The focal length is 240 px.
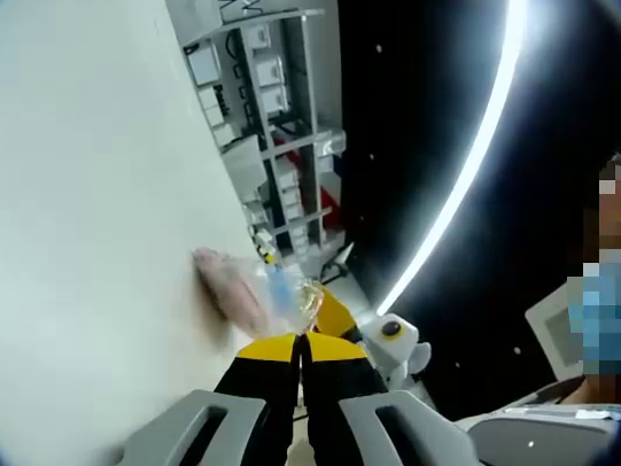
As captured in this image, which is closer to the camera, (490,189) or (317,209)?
(490,189)

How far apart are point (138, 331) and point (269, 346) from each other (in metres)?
0.054

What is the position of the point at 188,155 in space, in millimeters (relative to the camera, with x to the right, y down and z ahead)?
(-178, -113, 313)

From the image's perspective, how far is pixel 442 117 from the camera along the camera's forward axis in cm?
216.0

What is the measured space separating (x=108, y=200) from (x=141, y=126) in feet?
0.338

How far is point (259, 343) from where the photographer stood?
0.096 metres

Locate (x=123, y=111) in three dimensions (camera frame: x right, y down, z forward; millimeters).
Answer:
(-121, -79, 109)

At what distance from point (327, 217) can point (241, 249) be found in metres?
4.731

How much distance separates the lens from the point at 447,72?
175.4cm

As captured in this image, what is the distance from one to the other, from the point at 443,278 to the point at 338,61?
12.005ft

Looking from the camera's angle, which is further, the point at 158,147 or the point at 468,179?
the point at 468,179

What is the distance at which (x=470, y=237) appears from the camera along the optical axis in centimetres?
260.7

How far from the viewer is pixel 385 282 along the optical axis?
5301mm

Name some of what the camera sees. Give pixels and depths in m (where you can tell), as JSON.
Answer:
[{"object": "resealable bag", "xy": [234, 293], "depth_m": 0.163}, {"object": "white table", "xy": [77, 204]}]

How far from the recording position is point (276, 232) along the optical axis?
4.196 metres

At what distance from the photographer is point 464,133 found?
201.8cm

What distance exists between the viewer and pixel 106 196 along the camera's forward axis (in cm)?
7.6
